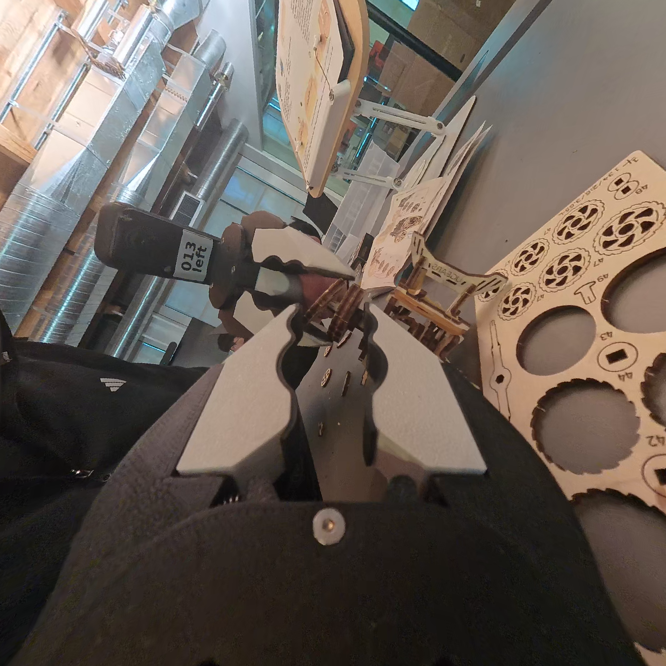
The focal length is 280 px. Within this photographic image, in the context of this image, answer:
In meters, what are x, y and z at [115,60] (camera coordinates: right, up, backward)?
(-1.769, 2.212, -2.271)

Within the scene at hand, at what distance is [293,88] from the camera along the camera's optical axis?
502 mm

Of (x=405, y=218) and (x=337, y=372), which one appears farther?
(x=337, y=372)

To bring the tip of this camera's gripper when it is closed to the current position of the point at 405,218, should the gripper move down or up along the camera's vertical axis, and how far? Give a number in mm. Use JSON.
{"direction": "up", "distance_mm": 141}

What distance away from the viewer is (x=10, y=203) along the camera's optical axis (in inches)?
85.78

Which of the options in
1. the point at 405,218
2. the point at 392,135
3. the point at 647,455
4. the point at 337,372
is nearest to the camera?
the point at 647,455

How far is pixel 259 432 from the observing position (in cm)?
7.0

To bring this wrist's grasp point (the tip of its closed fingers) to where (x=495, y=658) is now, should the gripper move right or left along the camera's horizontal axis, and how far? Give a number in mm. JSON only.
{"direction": "right", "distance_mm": 21}

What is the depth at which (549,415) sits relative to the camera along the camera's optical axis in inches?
4.23

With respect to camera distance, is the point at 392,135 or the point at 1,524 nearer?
the point at 1,524

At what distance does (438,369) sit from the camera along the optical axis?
0.091m

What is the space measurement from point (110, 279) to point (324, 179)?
12.275ft

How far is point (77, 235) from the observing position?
9.743ft

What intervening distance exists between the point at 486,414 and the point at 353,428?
0.210 m

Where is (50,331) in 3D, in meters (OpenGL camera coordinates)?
(-2.883, 0.012, -2.855)

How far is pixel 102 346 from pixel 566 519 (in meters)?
5.642

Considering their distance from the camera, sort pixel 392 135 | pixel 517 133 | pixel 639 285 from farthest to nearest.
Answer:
pixel 392 135 > pixel 517 133 > pixel 639 285

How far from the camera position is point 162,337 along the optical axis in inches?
189.83

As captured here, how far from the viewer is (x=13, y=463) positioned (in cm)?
20.1

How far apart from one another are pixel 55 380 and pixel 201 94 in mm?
4421

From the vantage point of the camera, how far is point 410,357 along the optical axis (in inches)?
3.77

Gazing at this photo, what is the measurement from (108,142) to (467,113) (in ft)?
11.051

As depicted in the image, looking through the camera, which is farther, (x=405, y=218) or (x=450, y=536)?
(x=405, y=218)

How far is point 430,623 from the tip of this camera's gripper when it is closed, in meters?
0.127

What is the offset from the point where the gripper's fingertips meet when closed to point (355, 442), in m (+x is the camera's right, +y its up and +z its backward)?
(0.020, -0.114, -0.101)

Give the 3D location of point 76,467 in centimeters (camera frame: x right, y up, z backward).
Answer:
(-20.1, -10.6, -22.0)

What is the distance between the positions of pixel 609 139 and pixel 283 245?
0.599 feet
